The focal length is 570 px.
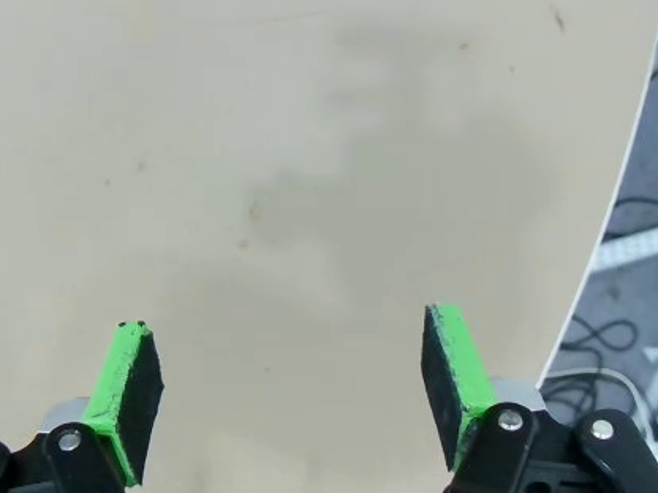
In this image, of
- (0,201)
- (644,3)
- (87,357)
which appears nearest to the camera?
(644,3)

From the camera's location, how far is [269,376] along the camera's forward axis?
38.0 centimetres

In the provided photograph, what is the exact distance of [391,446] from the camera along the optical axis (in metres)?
0.397

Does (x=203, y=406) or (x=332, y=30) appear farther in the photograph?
(x=203, y=406)

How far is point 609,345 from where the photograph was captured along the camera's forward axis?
137.9cm

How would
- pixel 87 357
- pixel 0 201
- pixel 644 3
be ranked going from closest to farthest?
pixel 644 3 < pixel 0 201 < pixel 87 357

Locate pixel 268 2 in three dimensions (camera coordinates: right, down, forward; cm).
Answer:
(-3.5, -14.4, 31.7)

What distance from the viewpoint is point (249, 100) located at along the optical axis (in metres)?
0.332

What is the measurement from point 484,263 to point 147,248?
0.711 feet

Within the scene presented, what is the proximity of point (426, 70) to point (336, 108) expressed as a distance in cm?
5.9

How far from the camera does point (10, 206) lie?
348 millimetres

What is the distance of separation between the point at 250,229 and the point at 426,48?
15.5 cm

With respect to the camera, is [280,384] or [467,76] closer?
[467,76]

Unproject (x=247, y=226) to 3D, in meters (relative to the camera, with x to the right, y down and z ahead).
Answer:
(-0.050, -0.012, 0.353)

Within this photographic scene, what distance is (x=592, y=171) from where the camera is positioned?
1.132 ft

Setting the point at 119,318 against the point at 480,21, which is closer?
the point at 480,21

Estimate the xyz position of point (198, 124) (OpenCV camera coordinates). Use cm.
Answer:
(-7.9, -7.4, 33.6)

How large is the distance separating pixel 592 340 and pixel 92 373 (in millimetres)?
1318

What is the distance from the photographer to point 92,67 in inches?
12.78

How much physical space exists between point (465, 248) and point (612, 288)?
1.177 metres

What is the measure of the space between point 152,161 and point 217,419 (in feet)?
0.608

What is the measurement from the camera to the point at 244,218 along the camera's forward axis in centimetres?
35.1

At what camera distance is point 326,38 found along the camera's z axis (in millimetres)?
323
